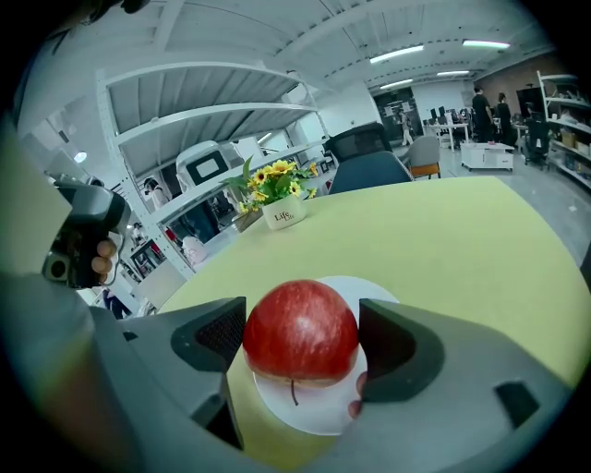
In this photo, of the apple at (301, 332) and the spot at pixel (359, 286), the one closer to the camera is the apple at (301, 332).
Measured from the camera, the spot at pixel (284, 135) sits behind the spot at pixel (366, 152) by 981 millimetres.
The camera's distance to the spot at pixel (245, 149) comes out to 3417 millimetres.
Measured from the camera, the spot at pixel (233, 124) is 937 millimetres away.
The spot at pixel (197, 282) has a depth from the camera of 332 millimetres.
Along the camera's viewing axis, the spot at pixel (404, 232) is 191 millimetres out.
